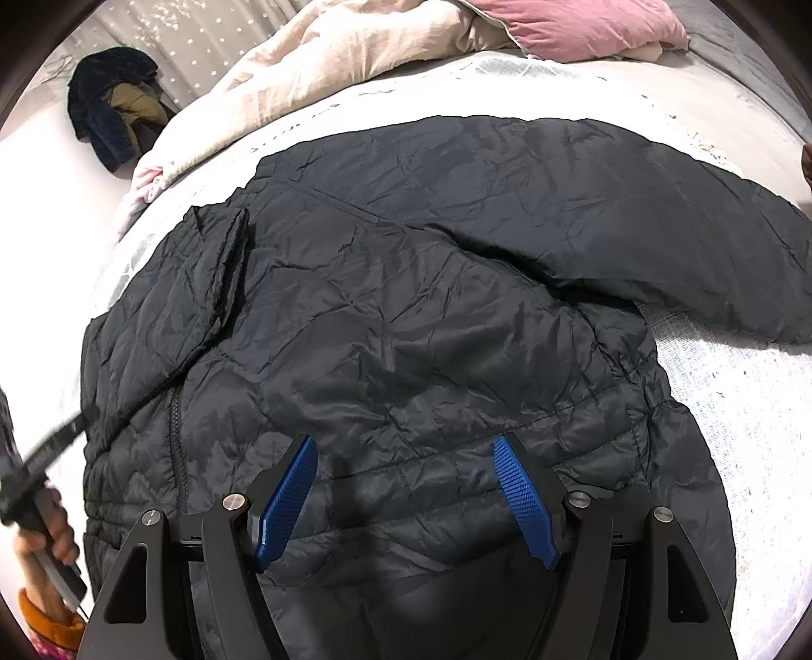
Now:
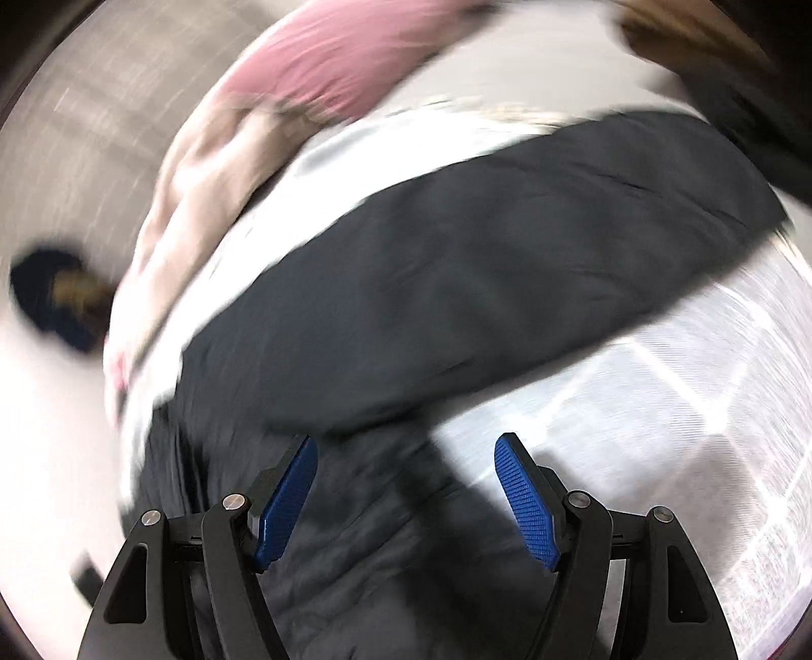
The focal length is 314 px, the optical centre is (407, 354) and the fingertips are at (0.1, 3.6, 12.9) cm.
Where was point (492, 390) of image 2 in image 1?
[689, 326]
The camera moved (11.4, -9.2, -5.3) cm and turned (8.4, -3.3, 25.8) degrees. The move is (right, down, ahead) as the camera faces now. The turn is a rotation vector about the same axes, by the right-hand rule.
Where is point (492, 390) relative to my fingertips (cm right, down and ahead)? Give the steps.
Match in image 1: (689, 326)
Lens distortion: too large to triangulate
Depth ≈ 16.6 cm
Right of the camera = (x - centre x) · depth / focal length = (492 - 407) · 16.6 / 314 = 4.5 cm
Down from the camera = (y - centre y) · depth / focal length = (390 - 354) · 16.6 / 314 = 1.9 cm
From the fingertips = (right, down, depth) - fingertips = (4.5, 1.9, 16.6) - (0.1, 3.6, 12.9) = (4.4, -1.7, 3.7) cm
Between the fingers? no
